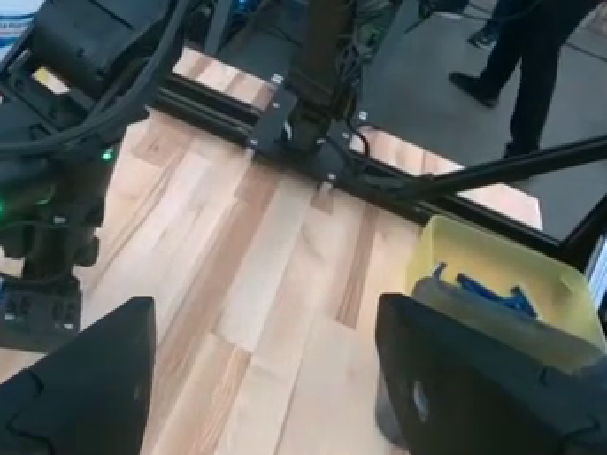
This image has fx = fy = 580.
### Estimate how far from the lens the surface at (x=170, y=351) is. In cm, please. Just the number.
49.5

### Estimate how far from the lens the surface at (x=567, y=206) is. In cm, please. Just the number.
237.2

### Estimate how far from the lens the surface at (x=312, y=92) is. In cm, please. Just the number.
67.1

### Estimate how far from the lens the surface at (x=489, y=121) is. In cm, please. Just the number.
305.5

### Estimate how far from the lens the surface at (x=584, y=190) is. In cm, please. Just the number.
251.5

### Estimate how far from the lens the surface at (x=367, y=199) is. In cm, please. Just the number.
76.0

